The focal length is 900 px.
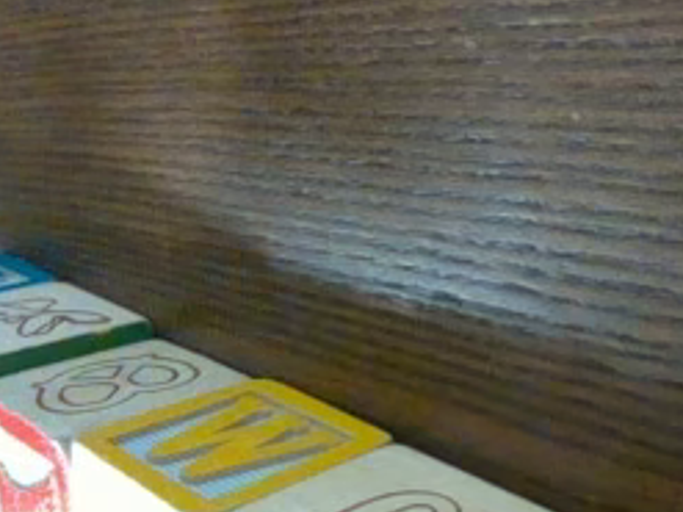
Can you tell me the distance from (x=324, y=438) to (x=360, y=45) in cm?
5.0

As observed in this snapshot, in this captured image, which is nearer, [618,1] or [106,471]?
[618,1]

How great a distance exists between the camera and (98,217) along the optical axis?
17.2cm

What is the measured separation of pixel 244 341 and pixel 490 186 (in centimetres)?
5.7

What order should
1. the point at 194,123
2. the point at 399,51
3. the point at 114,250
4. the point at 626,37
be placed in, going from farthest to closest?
1. the point at 114,250
2. the point at 194,123
3. the point at 399,51
4. the point at 626,37

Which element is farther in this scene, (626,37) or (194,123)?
(194,123)

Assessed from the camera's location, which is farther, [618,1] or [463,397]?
[463,397]

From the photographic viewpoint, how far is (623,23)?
8.4 centimetres

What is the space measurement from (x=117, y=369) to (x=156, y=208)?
0.03 m

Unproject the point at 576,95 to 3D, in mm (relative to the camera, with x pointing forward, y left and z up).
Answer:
(90, -24, 16)

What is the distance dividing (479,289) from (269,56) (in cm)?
4.5

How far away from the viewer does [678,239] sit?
8.3cm

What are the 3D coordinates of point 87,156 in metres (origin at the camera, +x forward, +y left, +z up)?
(0.170, 0.042, 0.017)

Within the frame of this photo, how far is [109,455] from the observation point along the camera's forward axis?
0.384 ft

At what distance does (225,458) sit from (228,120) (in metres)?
0.05

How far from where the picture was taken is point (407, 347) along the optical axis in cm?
11.6

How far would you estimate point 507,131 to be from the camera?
9.7cm

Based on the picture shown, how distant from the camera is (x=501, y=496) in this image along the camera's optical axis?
4.09 inches

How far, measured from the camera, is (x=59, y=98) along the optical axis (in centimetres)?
17.4

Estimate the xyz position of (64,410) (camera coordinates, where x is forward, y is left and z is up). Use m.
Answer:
(0.133, 0.037, -0.022)

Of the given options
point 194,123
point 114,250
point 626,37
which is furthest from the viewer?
point 114,250

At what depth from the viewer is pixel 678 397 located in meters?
0.09

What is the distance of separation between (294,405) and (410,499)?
1.23 inches
